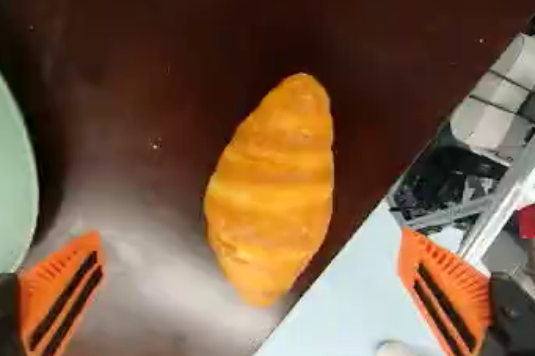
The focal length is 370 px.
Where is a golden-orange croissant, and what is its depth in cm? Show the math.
Location: (270, 190)
Edges: (231, 279), (325, 91)
Apparent size = sqrt((325 - 231)^2 + (279 - 91)^2) = 210 px
Actual size: about 11.3 cm
Depth = focal length * actual size / apparent size = 370 * 11.3 / 210 = 19.9 cm
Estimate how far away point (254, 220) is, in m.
0.185
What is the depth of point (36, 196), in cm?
21.9
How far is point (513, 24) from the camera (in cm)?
18.0
